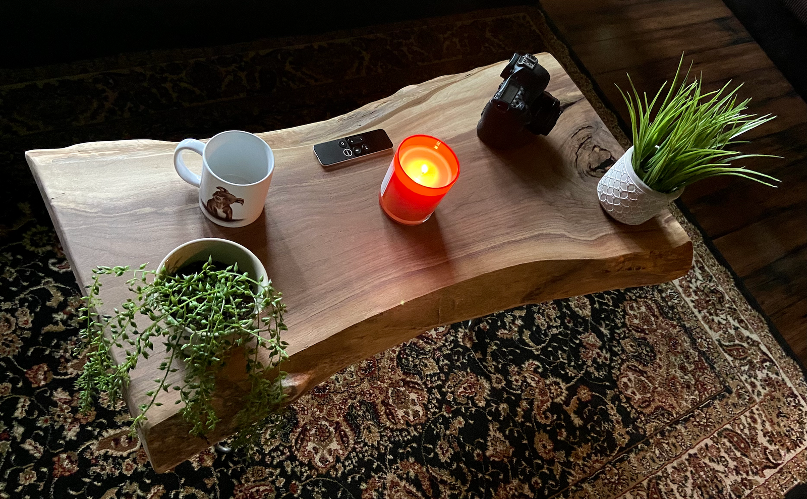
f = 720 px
- How much greater is the camera distance to the white textured planter pot at column 630, row 193 than to the white bowl planter at column 219, row 255? No need to be exact.
- 20 cm
- How much greater is the camera distance to the dslr camera at column 519, row 106 than to the string of pearls plant at column 188, row 340? No need to be exact.
- 22 cm
- How much greater is the camera distance to the surface at column 585, row 169 than to the red glass candle jar at column 418, row 179? No need to be exact.
- 17 cm
